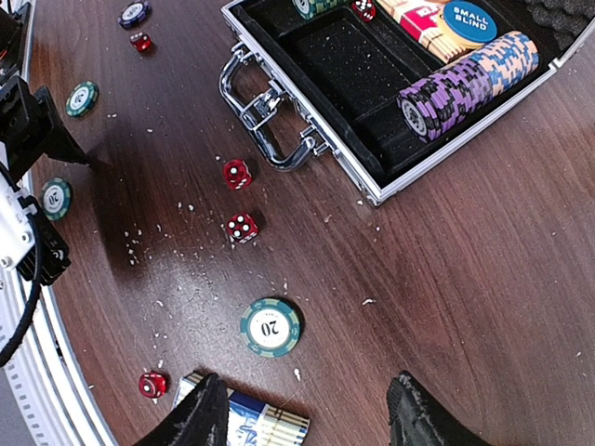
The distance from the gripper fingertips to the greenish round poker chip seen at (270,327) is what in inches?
4.3
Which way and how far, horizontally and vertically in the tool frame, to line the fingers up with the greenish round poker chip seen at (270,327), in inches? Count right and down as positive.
-0.9, 2.2
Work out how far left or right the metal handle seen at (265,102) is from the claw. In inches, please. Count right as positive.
-1.1
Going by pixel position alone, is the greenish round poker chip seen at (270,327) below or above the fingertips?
above
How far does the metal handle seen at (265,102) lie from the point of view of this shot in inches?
8.3
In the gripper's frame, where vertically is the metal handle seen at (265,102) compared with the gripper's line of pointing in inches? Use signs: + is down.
-3.1
